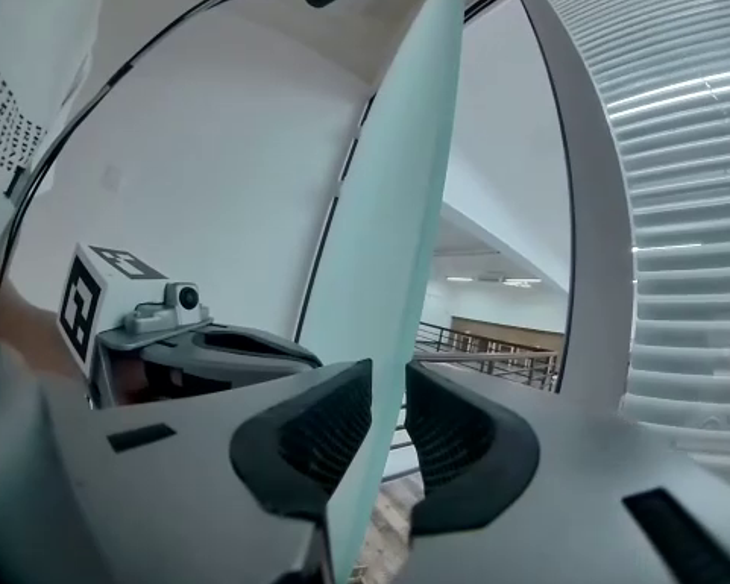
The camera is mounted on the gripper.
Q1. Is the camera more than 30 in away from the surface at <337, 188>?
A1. Yes.

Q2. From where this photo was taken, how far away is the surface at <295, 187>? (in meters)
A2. 1.082 m or so.

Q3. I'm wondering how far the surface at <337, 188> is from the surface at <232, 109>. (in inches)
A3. 27.5 in

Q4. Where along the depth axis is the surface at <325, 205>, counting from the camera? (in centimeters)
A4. Roughly 116.1 cm from the viewpoint.

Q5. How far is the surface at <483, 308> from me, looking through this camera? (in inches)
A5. I'd say 215.5 in.

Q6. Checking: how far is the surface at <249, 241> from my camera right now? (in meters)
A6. The camera is 1.025 m from the surface at <249, 241>.

